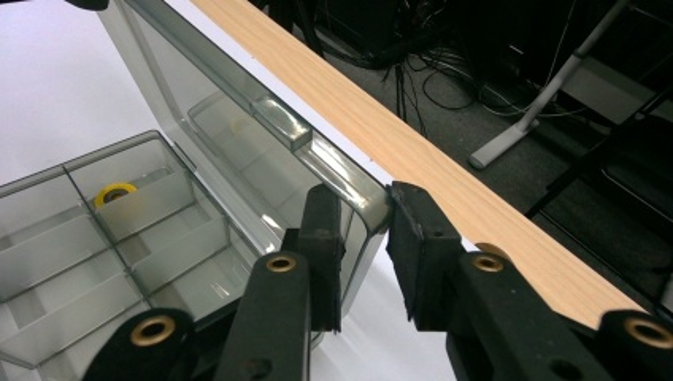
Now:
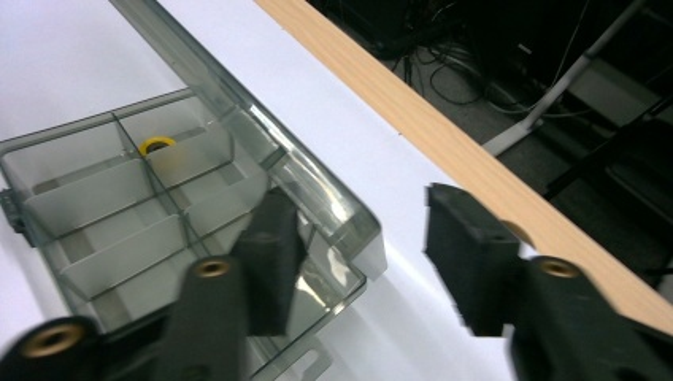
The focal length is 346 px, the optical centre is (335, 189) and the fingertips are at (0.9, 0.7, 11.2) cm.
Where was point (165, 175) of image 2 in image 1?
[121, 225]
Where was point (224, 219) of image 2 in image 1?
[185, 266]
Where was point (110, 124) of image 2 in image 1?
[62, 177]
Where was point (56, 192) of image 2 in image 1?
[8, 252]
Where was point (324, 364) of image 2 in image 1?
out of view
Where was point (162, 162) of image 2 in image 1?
[116, 213]
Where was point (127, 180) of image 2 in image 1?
[84, 231]
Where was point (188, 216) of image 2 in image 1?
[138, 269]
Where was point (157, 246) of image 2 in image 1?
[111, 302]
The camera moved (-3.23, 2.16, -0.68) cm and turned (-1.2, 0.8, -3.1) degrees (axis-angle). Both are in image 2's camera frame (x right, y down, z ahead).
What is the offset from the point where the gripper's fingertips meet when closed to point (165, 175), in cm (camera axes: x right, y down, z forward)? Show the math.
Match in image 1: (121, 225)
Lens distortion: small
With the camera's turn undone = (121, 225) rotated by (1.2, -0.8, 3.1) degrees = (113, 206)
Parallax in x = 113 − 165 = -52 px
Pixels from centre = 113 − 335 = -222 px
Depth = (focal length × move right − pixels from centre × move ahead) ÷ parallax = (346 × (-3.23) − (-222) × (-0.68)) ÷ (-52) = (-1117.58 − 150.96) ÷ (-52) = -1268.54 ÷ (-52) = 24.4 cm
Right of the camera = (x − centre x) × depth ÷ focal length = (165 − 335) × 24.4 ÷ 346 = -12.0 cm
Down from the camera = (y − centre y) × depth ÷ focal length = (175 − 189) × 24.4 ÷ 346 = -1.0 cm
Offset = (right, down, depth) − fingertips = (-12.0, -1.0, 24.4) − (0.9, 0.7, 11.2) = (-12.9, -1.7, 13.2) cm
Between the fingers? no
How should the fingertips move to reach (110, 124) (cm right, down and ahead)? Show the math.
Match in image 1: (62, 177)
Lens distortion: small
With the camera's turn undone = (62, 177) rotated by (1.2, -0.8, 3.1) degrees = (55, 154)
Parallax in x = 55 − 110 = -55 px
Pixels from centre = 55 − 335 = -280 px
Depth = (focal length × move right − pixels from centre × move ahead) ÷ parallax = (346 × (-3.23) − (-280) × (-0.68)) ÷ (-55) = (-1117.58 − 190.4) ÷ (-55) = -1307.98 ÷ (-55) = 23.8 cm
Right of the camera ≈ -15.7 cm
Down from the camera ≈ -4.5 cm
Offset = (right, down, depth) − fingertips = (-15.7, -4.5, 23.8) − (0.9, 0.7, 11.2) = (-16.6, -5.2, 12.6) cm
Between the fingers? no
